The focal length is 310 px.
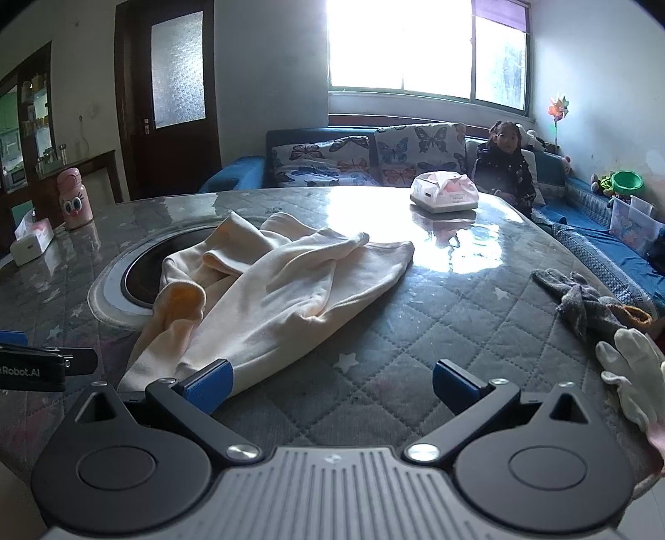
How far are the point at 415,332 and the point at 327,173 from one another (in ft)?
5.30

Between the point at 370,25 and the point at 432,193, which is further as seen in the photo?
the point at 370,25

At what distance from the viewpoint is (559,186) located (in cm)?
182.6

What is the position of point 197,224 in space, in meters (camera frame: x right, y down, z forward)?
(-0.244, -0.114, 0.512)

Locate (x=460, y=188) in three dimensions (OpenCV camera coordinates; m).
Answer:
(0.246, -0.190, 0.536)

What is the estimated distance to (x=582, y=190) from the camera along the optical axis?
5.333 feet

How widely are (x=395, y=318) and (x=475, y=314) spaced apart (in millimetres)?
85

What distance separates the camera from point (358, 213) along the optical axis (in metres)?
0.53

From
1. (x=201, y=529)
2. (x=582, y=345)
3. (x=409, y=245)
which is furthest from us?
(x=409, y=245)

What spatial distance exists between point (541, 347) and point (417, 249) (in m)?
0.22

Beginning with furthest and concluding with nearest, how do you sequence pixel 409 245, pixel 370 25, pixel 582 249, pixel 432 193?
1. pixel 370 25
2. pixel 582 249
3. pixel 432 193
4. pixel 409 245

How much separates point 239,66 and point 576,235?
2.32m

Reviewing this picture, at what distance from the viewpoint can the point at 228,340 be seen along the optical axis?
0.785ft

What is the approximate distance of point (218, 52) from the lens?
1550 mm

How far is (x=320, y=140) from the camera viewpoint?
71.46 inches

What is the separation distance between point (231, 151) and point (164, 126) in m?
0.81

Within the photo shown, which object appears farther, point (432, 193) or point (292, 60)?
point (292, 60)

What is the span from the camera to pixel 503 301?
30.6 cm

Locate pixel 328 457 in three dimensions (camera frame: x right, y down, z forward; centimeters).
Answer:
(-0.1, 3.4, 5.4)

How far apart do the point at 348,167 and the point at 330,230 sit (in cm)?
152.7

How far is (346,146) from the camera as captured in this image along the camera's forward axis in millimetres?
1759

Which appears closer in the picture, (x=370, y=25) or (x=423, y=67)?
(x=370, y=25)

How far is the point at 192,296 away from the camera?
0.787 feet
